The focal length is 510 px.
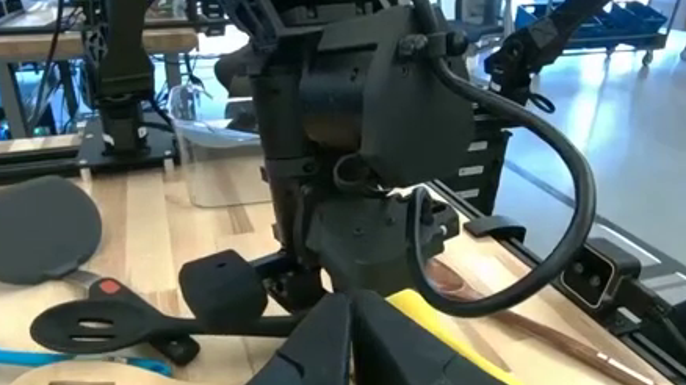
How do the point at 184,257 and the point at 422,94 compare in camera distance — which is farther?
the point at 184,257

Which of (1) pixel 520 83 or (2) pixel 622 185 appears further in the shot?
(2) pixel 622 185

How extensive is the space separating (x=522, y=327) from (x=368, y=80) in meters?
0.273

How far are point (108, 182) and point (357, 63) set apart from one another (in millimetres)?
513

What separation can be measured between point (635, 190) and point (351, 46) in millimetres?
2883

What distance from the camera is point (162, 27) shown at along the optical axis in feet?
5.980

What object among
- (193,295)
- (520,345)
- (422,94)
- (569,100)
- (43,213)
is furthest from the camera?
(569,100)

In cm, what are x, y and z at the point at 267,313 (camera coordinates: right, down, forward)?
(-6.2, 9.8, 40.1)

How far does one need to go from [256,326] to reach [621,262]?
0.281m

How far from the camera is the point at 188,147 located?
55.7 centimetres

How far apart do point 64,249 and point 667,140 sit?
12.307 ft

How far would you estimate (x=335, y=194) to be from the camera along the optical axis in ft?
0.951

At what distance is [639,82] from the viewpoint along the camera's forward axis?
15.374ft

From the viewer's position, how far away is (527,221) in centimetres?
239.3

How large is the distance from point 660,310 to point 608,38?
5.063 meters

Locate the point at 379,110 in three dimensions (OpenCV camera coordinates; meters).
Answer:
(0.015, -0.034, 0.217)

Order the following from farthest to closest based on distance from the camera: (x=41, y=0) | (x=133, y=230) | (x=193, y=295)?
(x=41, y=0) > (x=133, y=230) > (x=193, y=295)

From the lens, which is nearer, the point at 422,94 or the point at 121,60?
the point at 422,94

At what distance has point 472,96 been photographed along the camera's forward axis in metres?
0.225

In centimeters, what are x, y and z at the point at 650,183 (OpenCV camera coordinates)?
(159.9, -3.9, 276.3)

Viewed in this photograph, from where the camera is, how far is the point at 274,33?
247 mm

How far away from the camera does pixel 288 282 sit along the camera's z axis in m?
0.306

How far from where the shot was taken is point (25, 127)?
175.2cm
